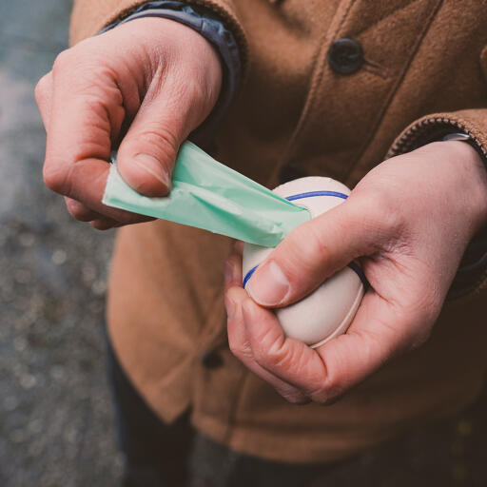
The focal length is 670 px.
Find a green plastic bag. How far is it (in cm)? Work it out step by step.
Pixel: (213, 201)
Edges: (108, 180), (306, 220)
Apparent size = √((306 − 108)² + (220 − 180)²) = 202 px
Physical size ≈ 9.5 cm
Depth = focal length × physical size / apparent size = 670 × 9.5 / 202 = 31.5 cm
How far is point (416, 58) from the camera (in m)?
0.353
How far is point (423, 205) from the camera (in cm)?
31.0
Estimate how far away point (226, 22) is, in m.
0.347
